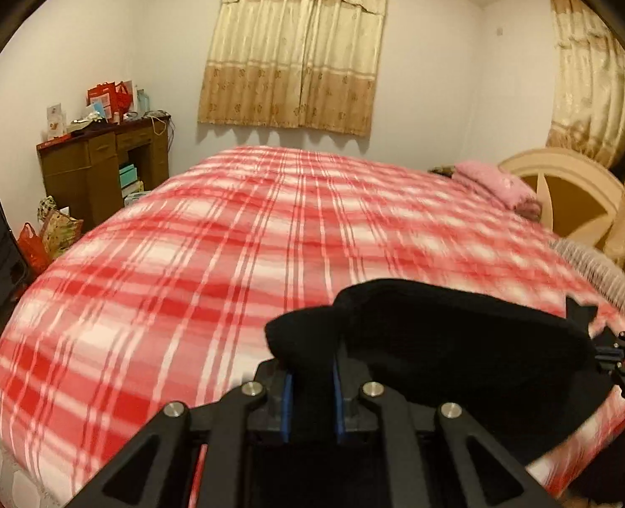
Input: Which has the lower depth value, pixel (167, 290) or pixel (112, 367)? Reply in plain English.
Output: Pixel (112, 367) sits closer.
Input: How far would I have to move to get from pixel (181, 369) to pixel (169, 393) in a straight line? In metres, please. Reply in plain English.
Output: The distance is about 0.026 meters.
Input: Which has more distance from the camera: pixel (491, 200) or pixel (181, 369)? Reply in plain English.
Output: The farther one is pixel (491, 200).
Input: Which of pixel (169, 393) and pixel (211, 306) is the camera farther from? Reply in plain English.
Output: Pixel (211, 306) is the farther one.
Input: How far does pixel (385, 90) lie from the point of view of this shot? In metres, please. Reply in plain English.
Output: 1.887 meters from the camera.
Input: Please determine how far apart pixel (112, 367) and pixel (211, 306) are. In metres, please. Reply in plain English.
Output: ~0.124 meters
